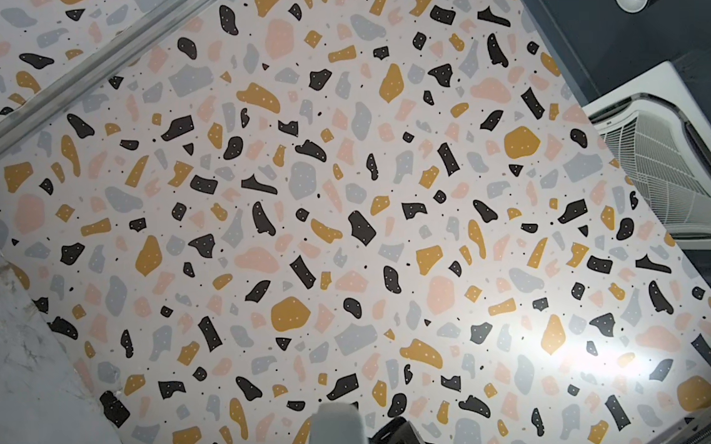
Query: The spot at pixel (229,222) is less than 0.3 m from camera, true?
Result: no
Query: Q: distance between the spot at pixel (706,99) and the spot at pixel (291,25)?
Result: approximately 2.164 m
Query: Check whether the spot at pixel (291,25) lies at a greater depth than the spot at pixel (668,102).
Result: no
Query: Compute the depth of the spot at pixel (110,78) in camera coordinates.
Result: approximately 0.693 m
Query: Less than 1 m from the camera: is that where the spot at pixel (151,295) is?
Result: yes
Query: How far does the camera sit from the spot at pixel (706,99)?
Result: approximately 2.044 m
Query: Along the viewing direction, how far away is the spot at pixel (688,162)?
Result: approximately 2.191 m
